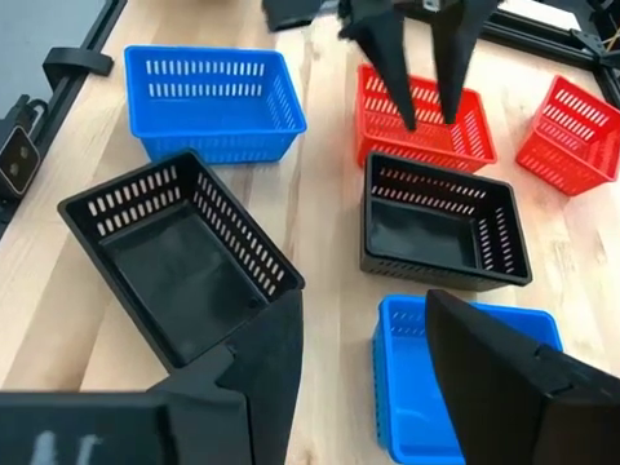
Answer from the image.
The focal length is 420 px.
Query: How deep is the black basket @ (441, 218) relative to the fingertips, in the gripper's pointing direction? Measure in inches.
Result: 13.1
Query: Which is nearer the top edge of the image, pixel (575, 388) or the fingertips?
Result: the fingertips
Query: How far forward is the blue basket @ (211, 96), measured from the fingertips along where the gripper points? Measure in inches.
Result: 14.7
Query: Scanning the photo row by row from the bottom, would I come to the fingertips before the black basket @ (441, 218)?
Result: yes
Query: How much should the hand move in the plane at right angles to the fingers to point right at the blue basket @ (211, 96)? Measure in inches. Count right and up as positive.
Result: (-5.3, +1.5)
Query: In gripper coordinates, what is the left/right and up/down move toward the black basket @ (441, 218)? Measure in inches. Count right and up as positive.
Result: (+4.4, -3.4)
